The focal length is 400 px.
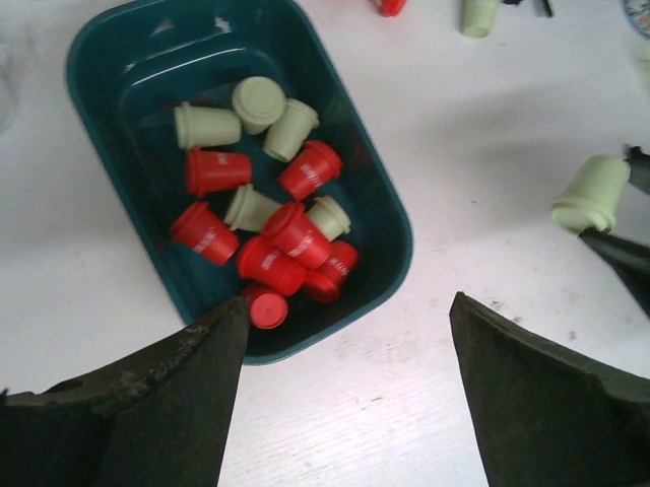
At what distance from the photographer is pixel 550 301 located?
14.95 inches

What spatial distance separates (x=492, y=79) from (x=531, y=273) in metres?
0.192

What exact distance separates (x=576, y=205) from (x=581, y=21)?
1.040 ft

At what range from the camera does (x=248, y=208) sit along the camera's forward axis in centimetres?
28.2

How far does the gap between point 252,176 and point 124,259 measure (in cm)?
11.3

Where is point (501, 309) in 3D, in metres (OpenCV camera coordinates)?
(0.162, 0.060, 0.366)

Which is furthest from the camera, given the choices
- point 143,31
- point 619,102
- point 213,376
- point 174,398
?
point 619,102

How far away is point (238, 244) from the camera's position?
0.946ft

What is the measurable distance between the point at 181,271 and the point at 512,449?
0.242 m

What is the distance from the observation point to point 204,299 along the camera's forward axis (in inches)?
11.70

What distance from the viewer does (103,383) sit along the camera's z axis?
73 millimetres

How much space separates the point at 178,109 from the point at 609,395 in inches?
11.21

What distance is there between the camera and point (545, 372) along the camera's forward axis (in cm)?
8.2

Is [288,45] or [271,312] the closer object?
[271,312]

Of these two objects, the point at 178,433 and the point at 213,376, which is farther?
the point at 213,376

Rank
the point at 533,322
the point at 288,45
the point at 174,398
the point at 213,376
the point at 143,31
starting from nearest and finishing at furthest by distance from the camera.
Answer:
the point at 174,398 < the point at 213,376 < the point at 143,31 < the point at 288,45 < the point at 533,322

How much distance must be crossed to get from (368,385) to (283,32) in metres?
0.283

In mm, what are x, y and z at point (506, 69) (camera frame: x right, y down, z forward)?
(179, -174, 391)

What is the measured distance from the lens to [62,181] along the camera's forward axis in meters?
0.284

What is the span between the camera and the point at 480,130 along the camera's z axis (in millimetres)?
377

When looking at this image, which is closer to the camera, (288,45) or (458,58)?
(288,45)

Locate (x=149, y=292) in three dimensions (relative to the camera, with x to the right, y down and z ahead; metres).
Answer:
(-0.129, 0.035, 0.292)

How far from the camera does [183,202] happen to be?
30.0 cm
